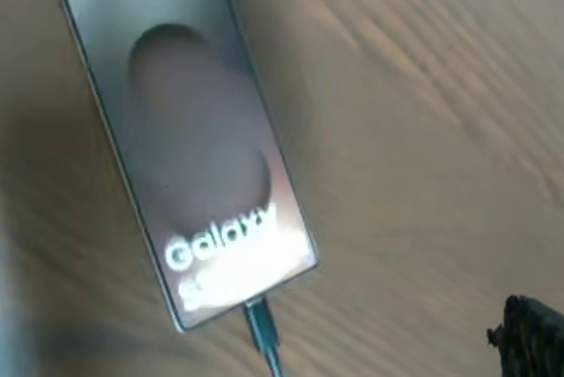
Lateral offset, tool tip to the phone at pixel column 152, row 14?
Left by 4.8 centimetres

